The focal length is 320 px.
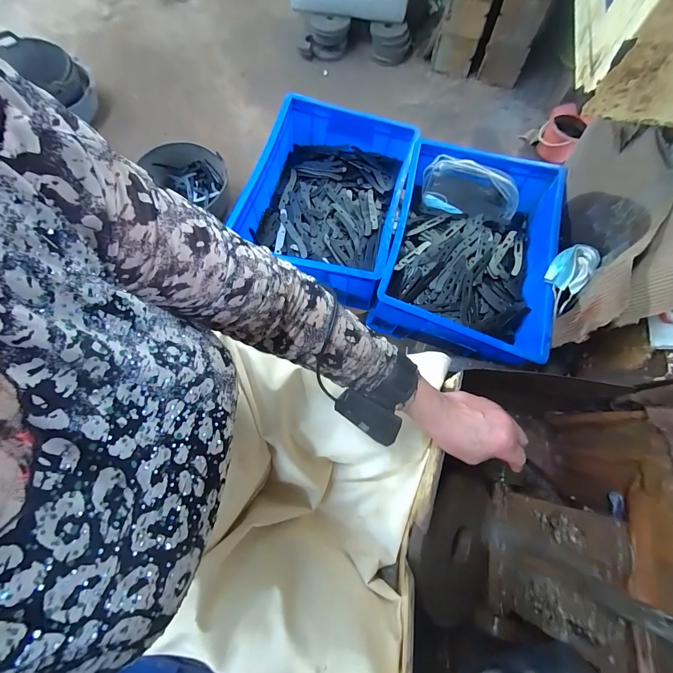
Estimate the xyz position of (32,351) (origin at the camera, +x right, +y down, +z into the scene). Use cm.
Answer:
(-15.0, 0.8, 15.9)

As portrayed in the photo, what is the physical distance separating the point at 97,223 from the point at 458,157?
28.07 inches

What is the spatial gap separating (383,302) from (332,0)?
75.21 inches

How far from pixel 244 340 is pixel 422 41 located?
2.394 meters

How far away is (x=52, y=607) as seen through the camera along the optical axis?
155 mm

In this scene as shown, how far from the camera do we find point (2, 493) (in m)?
0.151

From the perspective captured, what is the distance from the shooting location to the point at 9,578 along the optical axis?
14.4cm

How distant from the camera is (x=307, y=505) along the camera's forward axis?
18.61 inches

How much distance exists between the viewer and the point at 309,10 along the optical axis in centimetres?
162.6

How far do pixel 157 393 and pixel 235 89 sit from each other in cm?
198.8

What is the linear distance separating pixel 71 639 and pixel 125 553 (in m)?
0.037

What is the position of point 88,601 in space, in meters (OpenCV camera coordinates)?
(-0.127, 0.136, 0.166)

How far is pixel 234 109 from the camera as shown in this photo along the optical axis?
1.710 metres

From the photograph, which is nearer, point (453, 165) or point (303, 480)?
point (303, 480)

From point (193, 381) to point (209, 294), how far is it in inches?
2.57

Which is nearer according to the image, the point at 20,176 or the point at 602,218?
the point at 20,176

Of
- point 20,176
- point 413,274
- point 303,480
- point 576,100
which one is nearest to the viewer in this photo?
point 20,176

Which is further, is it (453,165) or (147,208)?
(453,165)

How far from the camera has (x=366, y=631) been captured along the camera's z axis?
387mm

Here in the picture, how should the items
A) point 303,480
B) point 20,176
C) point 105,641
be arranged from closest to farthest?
point 20,176, point 105,641, point 303,480

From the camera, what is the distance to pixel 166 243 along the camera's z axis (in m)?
0.209

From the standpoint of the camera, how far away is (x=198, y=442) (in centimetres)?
22.6

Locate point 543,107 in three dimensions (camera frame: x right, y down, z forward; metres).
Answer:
(1.103, -1.221, 1.726)
